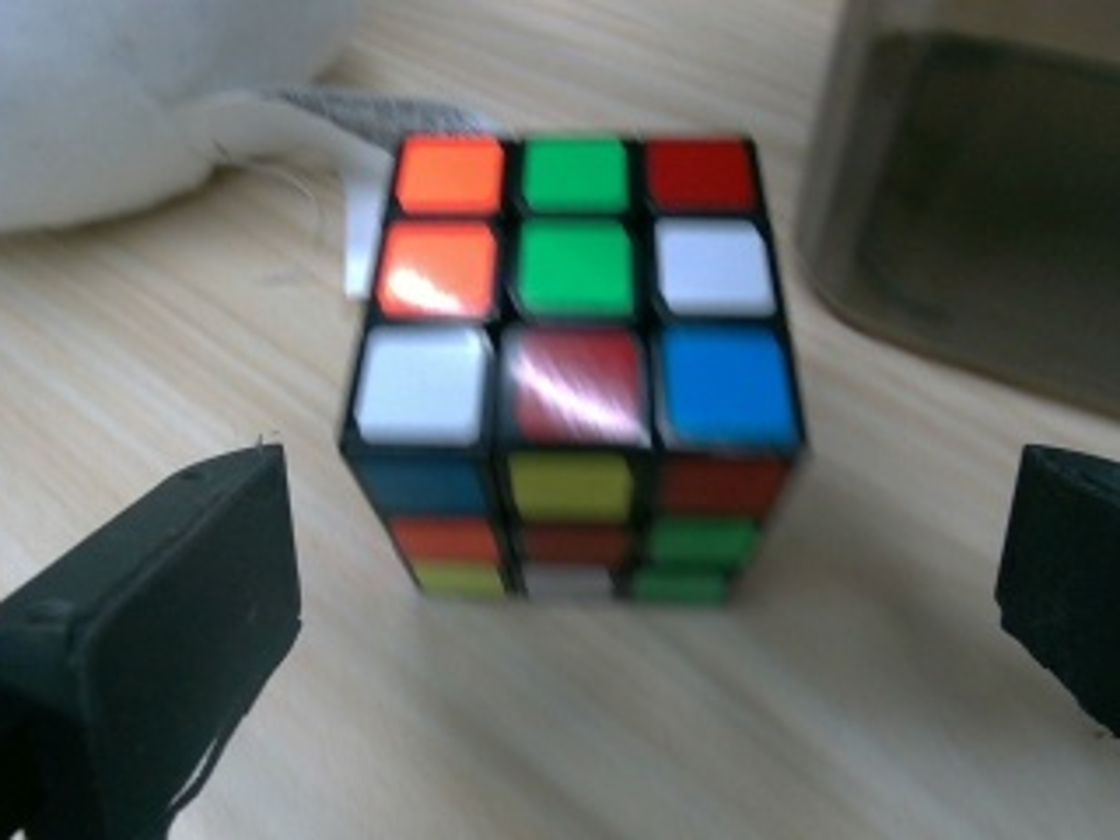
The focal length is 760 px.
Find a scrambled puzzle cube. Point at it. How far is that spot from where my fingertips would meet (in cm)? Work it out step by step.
Where the fingertips would meet: at (639, 464), depth ≈ 11.2 cm
Scrambled puzzle cube: at (572, 439), depth ≈ 9.1 cm
Ahead = object depth − fingertip depth = 9.1 − 11.2 = -2.1 cm
Right of the fingertips ≈ -1.0 cm
Down from the fingertips ≈ -0.4 cm
Total distance = √(ahead² + right² + down²) = √((-2.1)² + (-1.0)² + (-0.4)²) = 2.4 cm
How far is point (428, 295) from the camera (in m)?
0.101
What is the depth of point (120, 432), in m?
0.155
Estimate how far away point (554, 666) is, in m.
0.132
